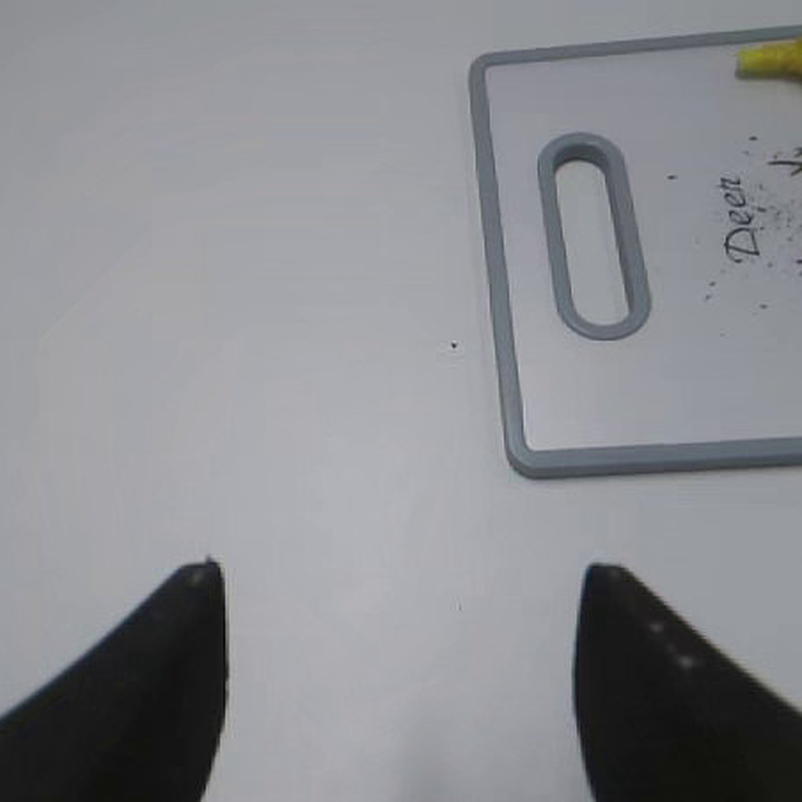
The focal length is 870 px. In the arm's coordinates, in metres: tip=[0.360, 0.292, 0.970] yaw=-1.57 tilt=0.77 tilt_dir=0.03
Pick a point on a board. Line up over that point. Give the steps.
Board: at (495, 267)
Spot straight below the gripper: (407, 725)
Gap right in the image ≈ 0.040 m
Gap up in the image ≈ 0.196 m
Image right, in the arm's axes = (cos(yaw), sin(yaw)) = (cos(-1.57), sin(-1.57)) = (0.001, -1.000)
Image up, in the arm's axes = (-sin(yaw), cos(yaw)) = (1.000, 0.001)
Move = gap right × image right + gap up × image up = 0.040 × (0.001, -1.000) + 0.196 × (1.000, 0.001) = (0.196, -0.040) m
New position = tip + move = (0.360, 0.292) + (0.196, -0.040) = (0.556, 0.252) m
Length of the move = √(0.196² + (-0.040)²) = 0.200 m
Lined up before moving (within 0.02 m)? 0.200 ≥ 0.02, so no
